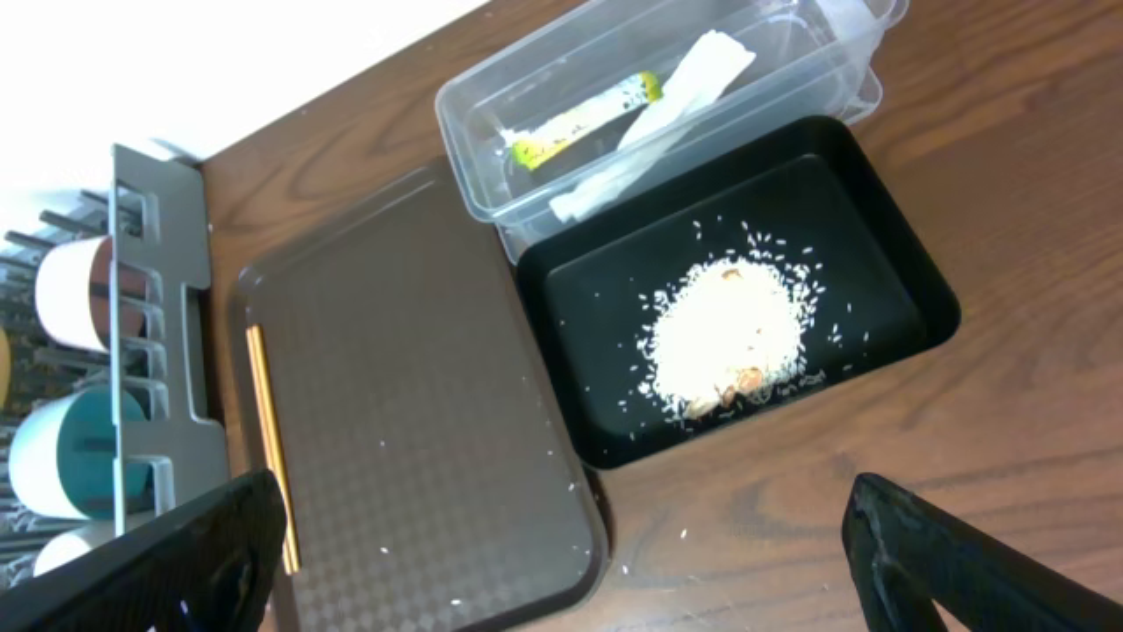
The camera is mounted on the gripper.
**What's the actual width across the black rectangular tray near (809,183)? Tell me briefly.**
191 mm wide.

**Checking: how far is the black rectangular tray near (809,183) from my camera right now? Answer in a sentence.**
It's roughly 441 mm from the lens.

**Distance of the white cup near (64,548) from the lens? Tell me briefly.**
About 453 mm.

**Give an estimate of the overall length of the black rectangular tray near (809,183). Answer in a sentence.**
I'd guess 279 mm.

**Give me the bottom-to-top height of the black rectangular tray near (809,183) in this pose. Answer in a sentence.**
Its top is 20 mm up.

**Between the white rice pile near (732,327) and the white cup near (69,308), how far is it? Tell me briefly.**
570 mm or so.

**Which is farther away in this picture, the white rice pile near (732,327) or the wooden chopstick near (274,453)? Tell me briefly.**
the wooden chopstick

